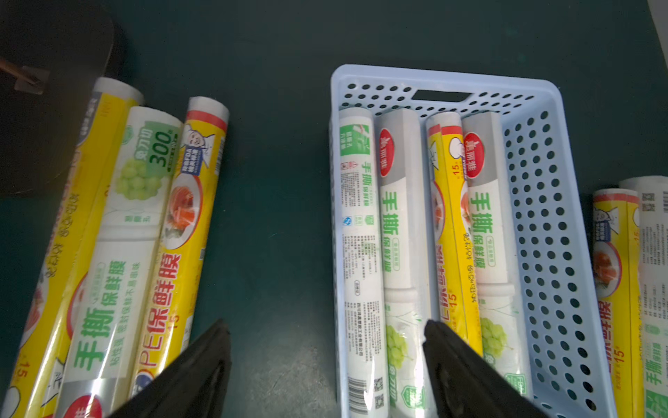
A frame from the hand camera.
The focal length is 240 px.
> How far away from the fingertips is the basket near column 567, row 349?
305 mm away.
